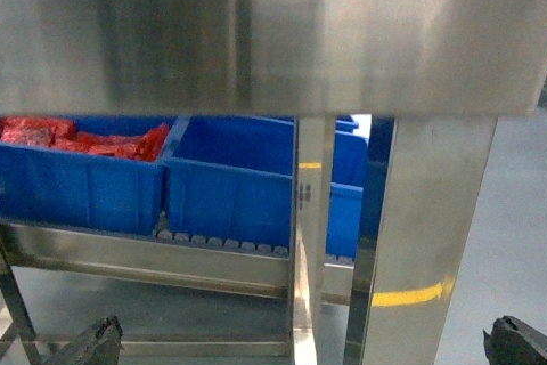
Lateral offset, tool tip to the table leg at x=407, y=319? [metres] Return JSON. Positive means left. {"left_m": -0.056}
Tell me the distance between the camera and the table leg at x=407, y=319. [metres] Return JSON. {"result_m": 0.204}
